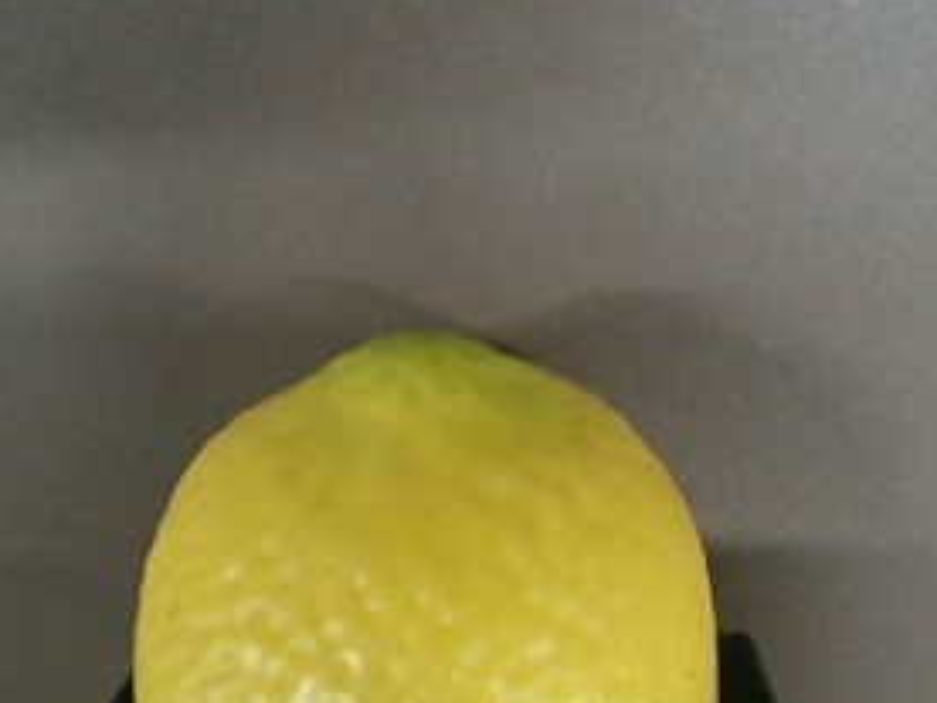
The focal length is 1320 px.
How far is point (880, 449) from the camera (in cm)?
15.5
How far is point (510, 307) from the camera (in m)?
0.151
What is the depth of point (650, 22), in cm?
14.4
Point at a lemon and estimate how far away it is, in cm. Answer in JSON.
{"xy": [422, 629], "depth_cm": 10.5}
